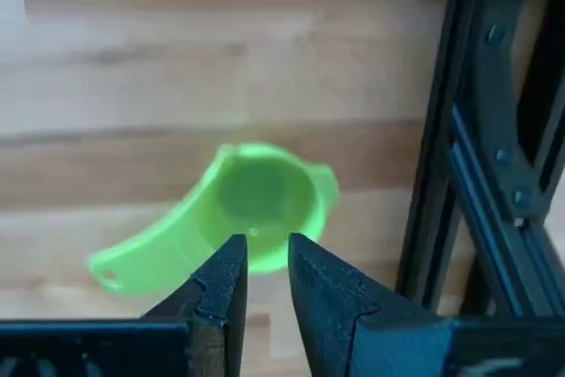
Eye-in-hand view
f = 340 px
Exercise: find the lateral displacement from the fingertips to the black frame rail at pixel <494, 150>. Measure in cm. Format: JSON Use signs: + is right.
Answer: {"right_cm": 10.7}
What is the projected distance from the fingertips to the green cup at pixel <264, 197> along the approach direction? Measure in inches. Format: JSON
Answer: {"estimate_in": 2.9}
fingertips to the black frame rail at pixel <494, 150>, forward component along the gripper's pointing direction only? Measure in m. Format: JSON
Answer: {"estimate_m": 0.056}
